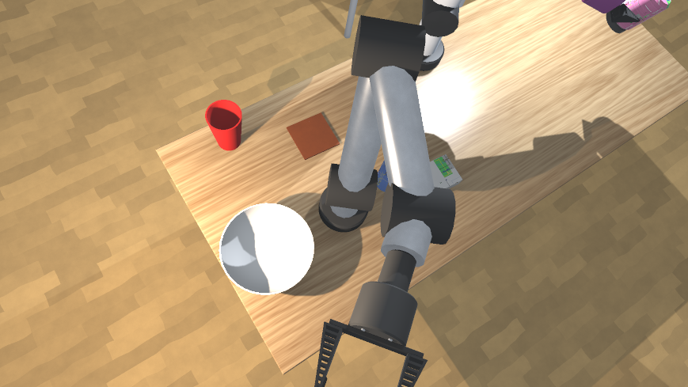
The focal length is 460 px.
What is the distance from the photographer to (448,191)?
2.078 feet

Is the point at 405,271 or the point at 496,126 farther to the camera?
the point at 496,126

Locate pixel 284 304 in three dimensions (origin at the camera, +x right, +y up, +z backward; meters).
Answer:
(-0.117, -0.218, -0.901)

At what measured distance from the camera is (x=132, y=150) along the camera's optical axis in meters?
1.685

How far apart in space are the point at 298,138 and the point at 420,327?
35.07 inches

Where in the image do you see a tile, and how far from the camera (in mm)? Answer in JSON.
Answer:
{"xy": [313, 136], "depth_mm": 1036}

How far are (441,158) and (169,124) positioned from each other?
1.148 metres

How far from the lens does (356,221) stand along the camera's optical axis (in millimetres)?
945

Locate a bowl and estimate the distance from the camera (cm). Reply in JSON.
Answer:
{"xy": [266, 248], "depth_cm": 93.2}

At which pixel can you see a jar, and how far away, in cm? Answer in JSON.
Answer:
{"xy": [641, 9], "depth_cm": 92.5}

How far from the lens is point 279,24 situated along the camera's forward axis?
77.70 inches

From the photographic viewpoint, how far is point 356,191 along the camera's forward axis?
0.829 metres

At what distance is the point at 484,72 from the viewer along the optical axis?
1.169 meters

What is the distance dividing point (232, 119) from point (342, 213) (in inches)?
12.26

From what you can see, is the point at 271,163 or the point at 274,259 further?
the point at 271,163

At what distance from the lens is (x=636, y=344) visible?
166.6 cm

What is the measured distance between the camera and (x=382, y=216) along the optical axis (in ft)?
2.209

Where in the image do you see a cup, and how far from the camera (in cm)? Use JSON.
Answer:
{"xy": [225, 120], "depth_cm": 98.0}

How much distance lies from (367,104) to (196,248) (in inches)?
43.84

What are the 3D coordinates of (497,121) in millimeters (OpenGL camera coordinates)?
(376, 176, -1120)

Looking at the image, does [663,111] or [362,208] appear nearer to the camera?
[362,208]
